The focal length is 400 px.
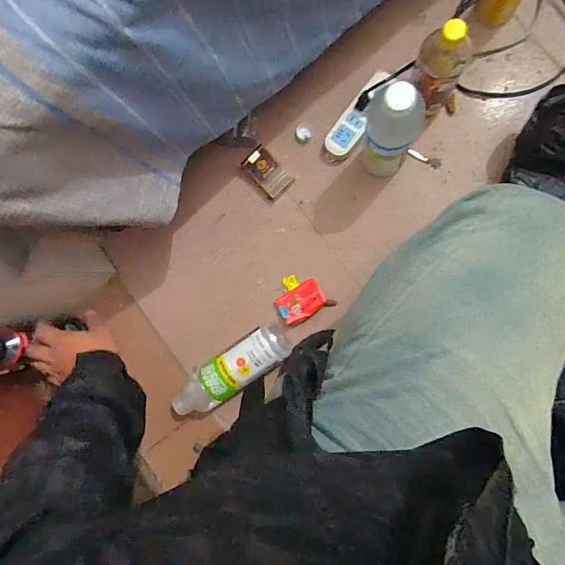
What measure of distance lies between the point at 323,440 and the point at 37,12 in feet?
1.558

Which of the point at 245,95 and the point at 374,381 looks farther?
the point at 245,95

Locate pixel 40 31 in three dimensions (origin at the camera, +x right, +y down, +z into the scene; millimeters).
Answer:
(-216, -224, 354)

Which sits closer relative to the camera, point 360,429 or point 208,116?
point 360,429

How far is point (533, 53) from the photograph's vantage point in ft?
2.201

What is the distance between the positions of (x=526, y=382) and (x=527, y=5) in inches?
26.27

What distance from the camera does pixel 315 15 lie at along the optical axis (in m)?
0.562

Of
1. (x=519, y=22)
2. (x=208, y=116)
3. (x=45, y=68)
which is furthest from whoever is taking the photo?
(x=519, y=22)

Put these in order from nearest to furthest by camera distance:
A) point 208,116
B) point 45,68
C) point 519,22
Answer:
point 45,68 < point 208,116 < point 519,22

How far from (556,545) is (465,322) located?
220 millimetres

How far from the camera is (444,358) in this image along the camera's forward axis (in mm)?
361

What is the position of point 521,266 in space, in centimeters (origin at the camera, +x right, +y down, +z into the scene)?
(22.2, -1.5, 36.9)

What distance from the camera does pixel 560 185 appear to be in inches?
23.26

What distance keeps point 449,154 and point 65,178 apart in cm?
60.5

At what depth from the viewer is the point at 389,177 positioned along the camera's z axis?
28.11 inches

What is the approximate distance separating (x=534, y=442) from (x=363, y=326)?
188mm

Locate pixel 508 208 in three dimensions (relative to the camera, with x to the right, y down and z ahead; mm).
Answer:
(219, -72, 385)

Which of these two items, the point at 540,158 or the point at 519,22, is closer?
the point at 540,158

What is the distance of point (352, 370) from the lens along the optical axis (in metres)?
0.408

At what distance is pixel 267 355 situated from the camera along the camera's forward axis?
0.690 m

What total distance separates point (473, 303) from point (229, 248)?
50.7 cm

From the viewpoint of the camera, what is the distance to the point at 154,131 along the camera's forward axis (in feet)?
1.673

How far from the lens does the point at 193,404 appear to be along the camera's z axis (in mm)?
736
